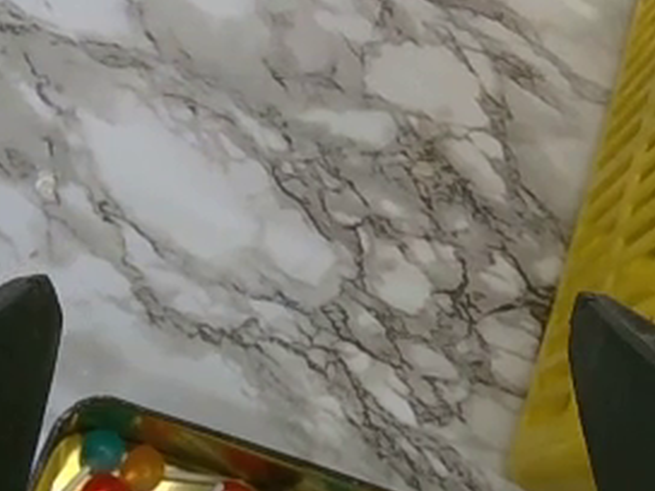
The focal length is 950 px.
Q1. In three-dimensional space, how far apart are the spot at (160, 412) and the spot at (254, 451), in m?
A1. approximately 0.032 m

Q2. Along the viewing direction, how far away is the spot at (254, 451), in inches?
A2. approximately 12.0 in

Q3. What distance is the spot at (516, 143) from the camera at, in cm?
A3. approximately 41.7 cm

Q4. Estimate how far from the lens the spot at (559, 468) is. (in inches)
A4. approximately 12.4 in

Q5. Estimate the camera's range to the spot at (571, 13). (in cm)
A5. approximately 45.5 cm

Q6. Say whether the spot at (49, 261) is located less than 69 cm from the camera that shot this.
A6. yes

